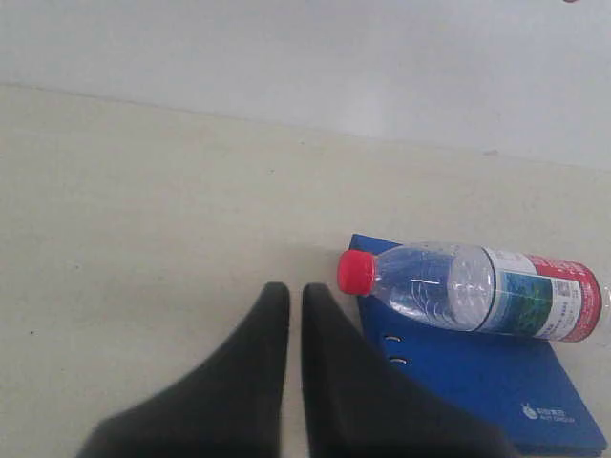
Calculate the distance from the blue binder at (487,383) to the spot at (237,51). 484 mm
